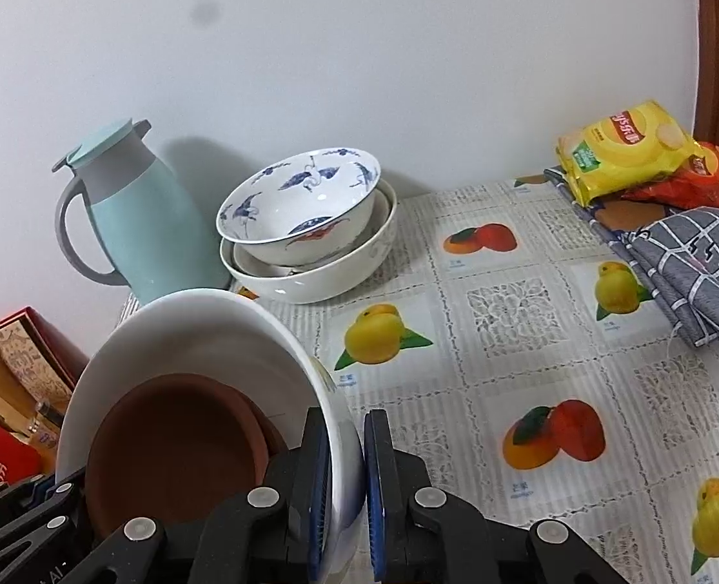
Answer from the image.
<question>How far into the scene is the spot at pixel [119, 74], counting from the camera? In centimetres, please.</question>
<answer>Approximately 36.5cm.</answer>
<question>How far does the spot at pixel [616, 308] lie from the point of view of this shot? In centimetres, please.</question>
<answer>Close to 32.0cm.</answer>
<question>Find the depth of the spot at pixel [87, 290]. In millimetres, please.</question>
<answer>That's 565mm.</answer>
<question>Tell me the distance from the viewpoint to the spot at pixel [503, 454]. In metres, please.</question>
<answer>It's 0.256m away.</answer>
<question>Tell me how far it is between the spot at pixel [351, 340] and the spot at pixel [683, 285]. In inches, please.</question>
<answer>~12.3in</answer>
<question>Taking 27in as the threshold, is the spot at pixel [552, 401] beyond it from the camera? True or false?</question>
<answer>false</answer>
